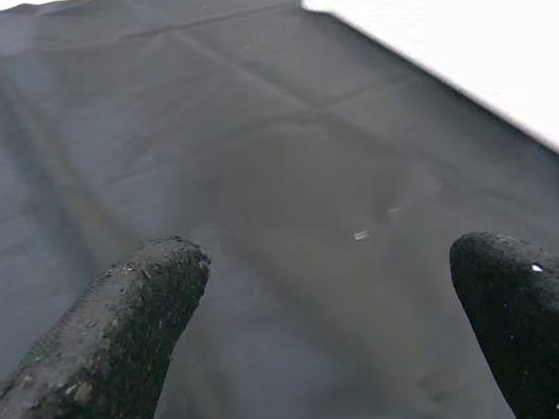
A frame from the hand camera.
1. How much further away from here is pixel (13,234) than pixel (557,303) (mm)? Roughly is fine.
144 millimeters
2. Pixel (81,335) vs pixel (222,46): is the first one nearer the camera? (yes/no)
Yes
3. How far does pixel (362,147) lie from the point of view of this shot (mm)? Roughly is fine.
279 millimeters
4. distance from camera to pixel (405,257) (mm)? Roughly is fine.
203 millimeters
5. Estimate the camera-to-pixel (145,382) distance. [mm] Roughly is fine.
71 millimeters
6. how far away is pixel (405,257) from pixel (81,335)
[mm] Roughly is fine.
166 millimeters
